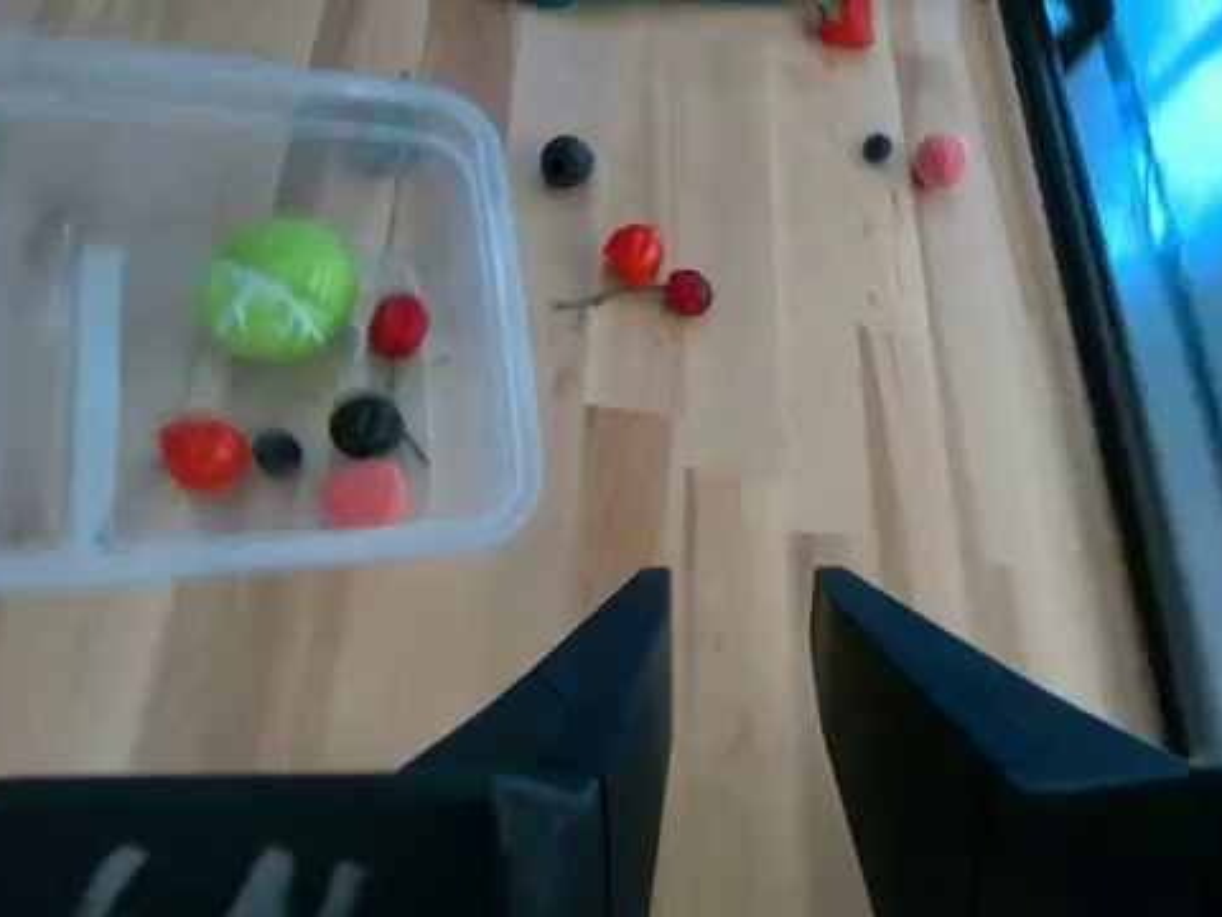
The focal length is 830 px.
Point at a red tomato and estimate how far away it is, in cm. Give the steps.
Pixel: (204, 444)
Edge pixels: (204, 416), (204, 492)
Span in pixels = 492 − 416 = 76 px
Physical span ≈ 2.5 cm
Distance = focal length × physical span ÷ span in pixels = 830 × 2.5 ÷ 76 = 27.3 cm
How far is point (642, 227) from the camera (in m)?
0.359
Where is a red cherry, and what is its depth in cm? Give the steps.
Pixel: (395, 332)
Edge pixels: (387, 358), (409, 293)
Span in pixels = √((409 − 387)² + (358 − 293)²) = 69 px
Physical span ≈ 2.5 cm
Distance = focal length × physical span ÷ span in pixels = 830 × 2.5 ÷ 69 = 30.1 cm
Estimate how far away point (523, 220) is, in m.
0.363
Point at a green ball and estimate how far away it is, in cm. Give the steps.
Pixel: (283, 276)
Edge pixels: (263, 360), (298, 219)
Span in pixels = √((298 − 263)² + (360 − 219)²) = 145 px
Physical span ≈ 4.9 cm
Distance = focal length × physical span ÷ span in pixels = 830 × 4.9 ÷ 145 = 28.0 cm
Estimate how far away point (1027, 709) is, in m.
0.067
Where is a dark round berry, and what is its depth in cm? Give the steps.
Pixel: (367, 421)
Edge pixels: (329, 425), (403, 425)
Span in pixels = 403 − 329 = 74 px
Physical span ≈ 2.4 cm
Distance = focal length × physical span ÷ span in pixels = 830 × 2.4 ÷ 74 = 26.9 cm
